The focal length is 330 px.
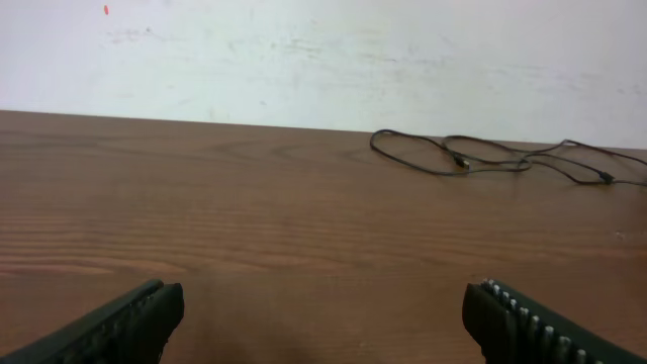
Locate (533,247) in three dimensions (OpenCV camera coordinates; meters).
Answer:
(0.258, 0.080, 0.405)

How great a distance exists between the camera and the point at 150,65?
1.746ft

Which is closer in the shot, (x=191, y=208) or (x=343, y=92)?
(x=191, y=208)

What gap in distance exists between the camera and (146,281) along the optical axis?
290 millimetres

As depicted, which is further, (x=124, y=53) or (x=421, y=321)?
(x=124, y=53)

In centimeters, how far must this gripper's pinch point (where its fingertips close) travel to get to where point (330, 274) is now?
23.9

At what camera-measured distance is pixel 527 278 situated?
14.04 inches

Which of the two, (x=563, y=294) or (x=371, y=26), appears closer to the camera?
(x=563, y=294)

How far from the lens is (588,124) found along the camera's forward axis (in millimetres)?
726

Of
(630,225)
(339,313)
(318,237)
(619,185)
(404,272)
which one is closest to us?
(339,313)

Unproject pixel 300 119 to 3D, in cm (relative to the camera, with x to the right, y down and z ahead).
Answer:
(-4.7, -11.9, 62.1)

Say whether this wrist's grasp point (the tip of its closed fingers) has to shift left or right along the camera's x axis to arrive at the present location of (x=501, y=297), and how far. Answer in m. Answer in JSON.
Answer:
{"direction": "right", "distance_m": 0.044}

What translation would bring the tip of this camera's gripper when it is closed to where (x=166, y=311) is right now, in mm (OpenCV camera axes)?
(-41, 0, -10)

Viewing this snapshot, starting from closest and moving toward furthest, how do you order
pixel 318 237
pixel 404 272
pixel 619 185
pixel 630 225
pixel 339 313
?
pixel 339 313
pixel 404 272
pixel 318 237
pixel 630 225
pixel 619 185

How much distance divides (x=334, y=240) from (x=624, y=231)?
42.8 cm

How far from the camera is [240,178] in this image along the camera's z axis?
0.452 m

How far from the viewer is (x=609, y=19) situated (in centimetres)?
60.7

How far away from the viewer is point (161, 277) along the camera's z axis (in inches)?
11.63

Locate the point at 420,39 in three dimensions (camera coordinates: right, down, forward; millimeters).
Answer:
(166, -252, 575)

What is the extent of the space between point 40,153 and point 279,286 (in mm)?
394

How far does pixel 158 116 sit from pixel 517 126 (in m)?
0.719

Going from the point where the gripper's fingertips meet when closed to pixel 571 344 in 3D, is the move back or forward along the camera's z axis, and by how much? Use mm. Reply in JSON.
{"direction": "back", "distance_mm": 33}

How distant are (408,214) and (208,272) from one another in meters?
0.254

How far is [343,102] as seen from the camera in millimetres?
615

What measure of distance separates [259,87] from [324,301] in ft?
1.345

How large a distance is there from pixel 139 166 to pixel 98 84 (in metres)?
0.204

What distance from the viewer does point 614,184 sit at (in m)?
0.595
